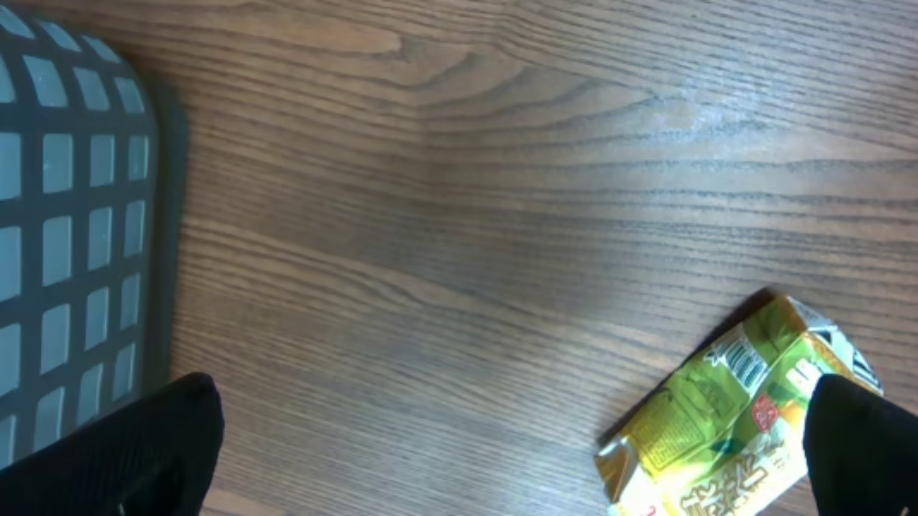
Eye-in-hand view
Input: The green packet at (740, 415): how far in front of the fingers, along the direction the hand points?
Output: The green packet at (740, 415) is 115 mm ahead.
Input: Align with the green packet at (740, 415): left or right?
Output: right
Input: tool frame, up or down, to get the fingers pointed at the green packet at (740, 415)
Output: It's down in the gripper's frame.
